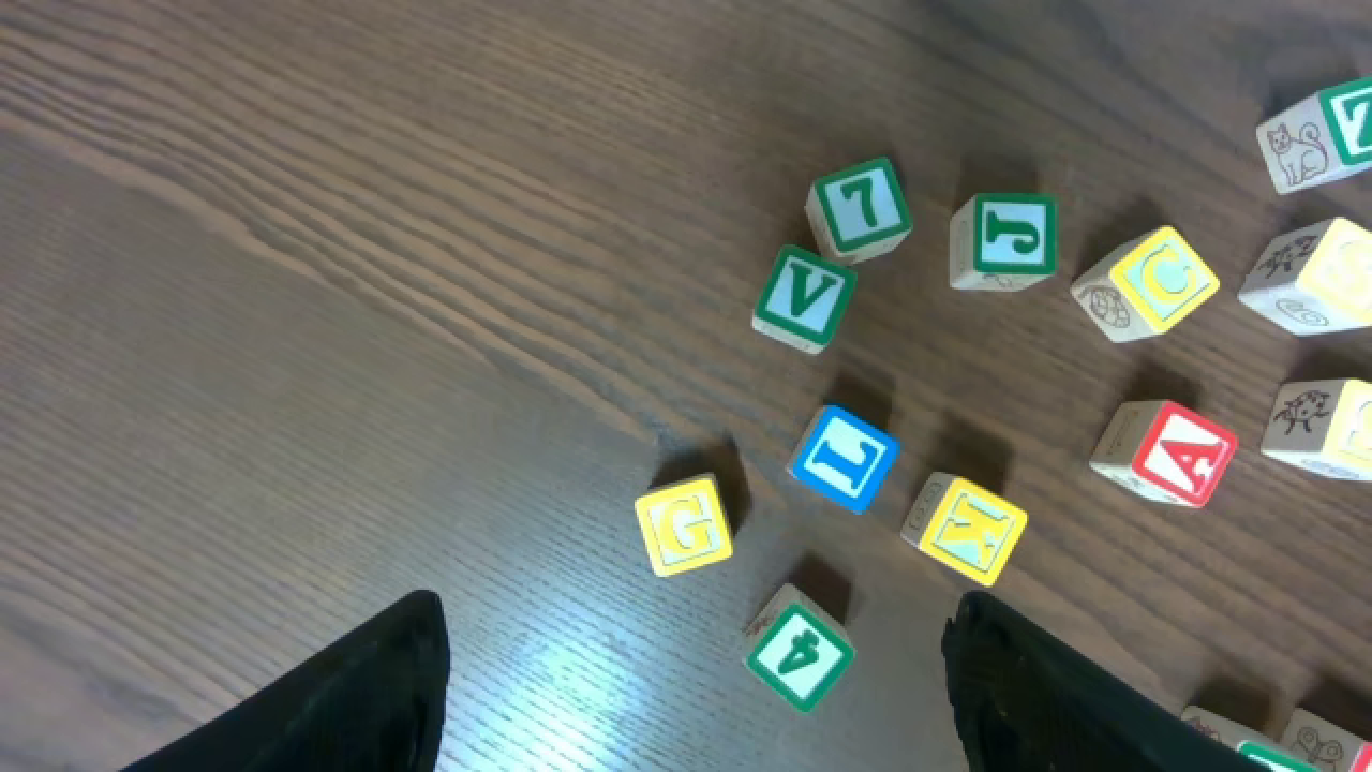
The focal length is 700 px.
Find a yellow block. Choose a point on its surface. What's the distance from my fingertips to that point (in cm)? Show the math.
Where the fingertips would meet: at (683, 633), depth: about 9.5 cm
Yellow block: at (682, 524), depth: about 25.5 cm
Forward = object depth - fingertip depth = 25.5 - 9.5 = 16.0 cm
Right of the fingertips: about -0.2 cm
Down from the fingertips: about 1.6 cm
Distance = sqrt(forward^2 + right^2 + down^2) = sqrt(16.0^2 + (-0.2)^2 + 1.6^2) = 16.1 cm
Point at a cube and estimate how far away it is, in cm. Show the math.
Location: (854, 204)
Edges: (812, 231), (903, 198)
Size in the image = sqrt((903 - 812)^2 + (231 - 198)^2) = 97 px
True size: about 3.5 cm
Depth = focal length * true size / size in the image = 700 * 3.5 / 97 = 25.3 cm
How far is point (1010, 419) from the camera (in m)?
0.28
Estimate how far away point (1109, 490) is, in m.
0.28
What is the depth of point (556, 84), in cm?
30.0
